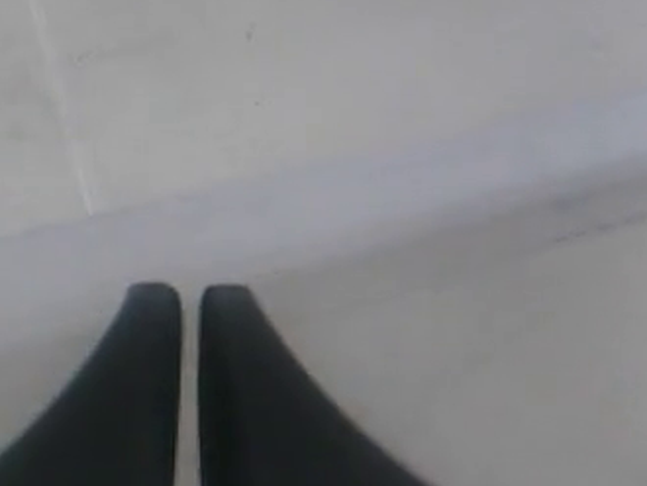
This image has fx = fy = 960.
Guess how far the spot at (589,67) is from the lens.
[A] 48 cm
[B] 24 cm
[C] 12 cm
[D] 6 cm
-> B
camera to the spot at (400,194) distance pls
[A] 6 cm
[B] 21 cm
[C] 3 cm
[D] 11 cm
-> B
Find the distance between the spot at (614,71) and the camera.
[A] 24 cm
[B] 11 cm
-> A
I want to know how far the spot at (418,441) is from the camera.
[A] 29 cm
[B] 20 cm
-> B
